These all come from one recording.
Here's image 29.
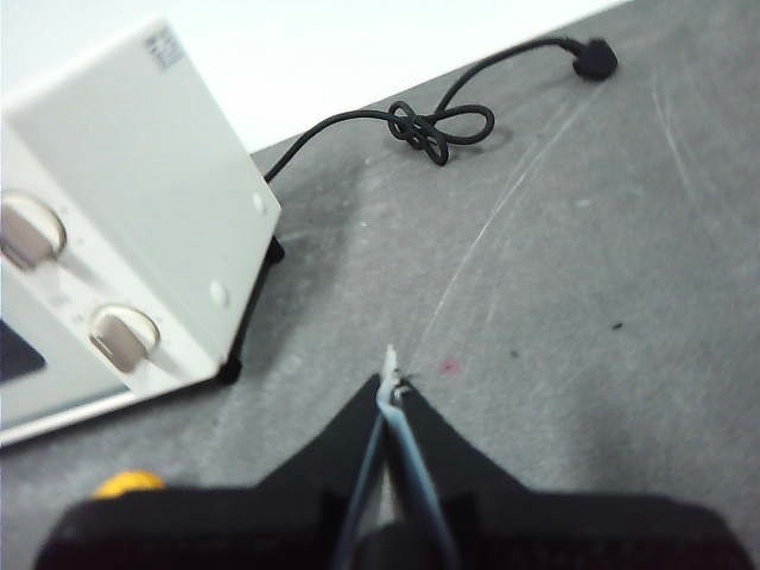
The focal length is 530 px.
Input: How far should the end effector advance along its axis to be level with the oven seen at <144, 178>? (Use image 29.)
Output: 192 mm
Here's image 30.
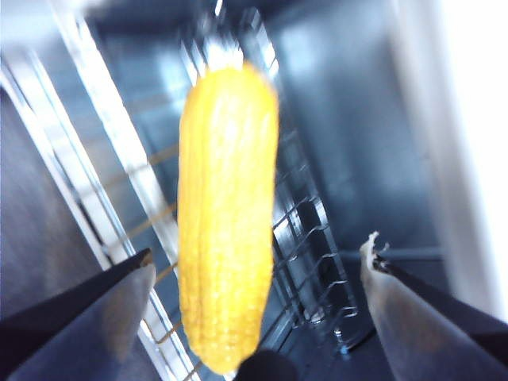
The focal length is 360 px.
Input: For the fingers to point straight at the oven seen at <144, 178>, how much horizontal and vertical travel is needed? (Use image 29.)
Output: left: 139 mm / up: 17 mm
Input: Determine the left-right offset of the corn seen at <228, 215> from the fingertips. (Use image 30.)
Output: left: 14 mm
